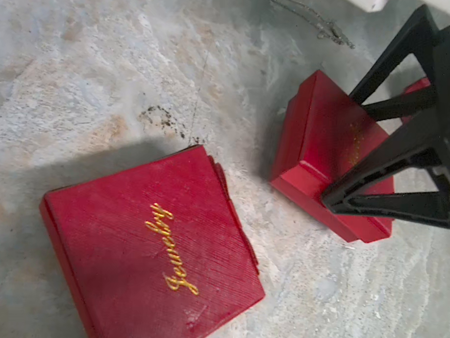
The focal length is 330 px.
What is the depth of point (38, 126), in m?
0.178
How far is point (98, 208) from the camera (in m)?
0.147
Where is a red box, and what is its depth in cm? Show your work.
Location: (151, 246)
Opposite edges: (73, 298), (243, 233)
Span in the image = sqrt((243 - 73)^2 + (298 - 233)^2) = 182 px
Actual span: about 8.7 cm
Distance = focal length * actual span / span in the image = 330 * 8.7 / 182 = 15.8 cm
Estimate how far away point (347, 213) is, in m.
0.212
